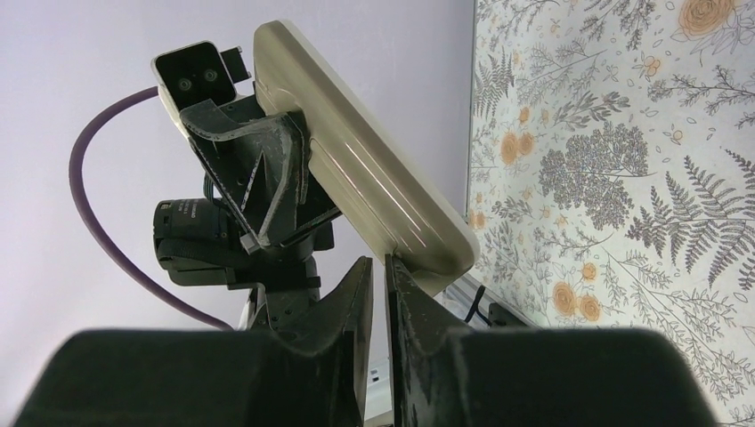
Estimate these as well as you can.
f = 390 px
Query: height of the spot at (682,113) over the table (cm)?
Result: 0.0
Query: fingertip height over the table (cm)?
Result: 27.3
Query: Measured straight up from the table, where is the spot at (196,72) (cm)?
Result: 36.4
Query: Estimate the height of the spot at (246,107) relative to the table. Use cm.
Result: 33.1
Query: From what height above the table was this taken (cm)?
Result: 30.4
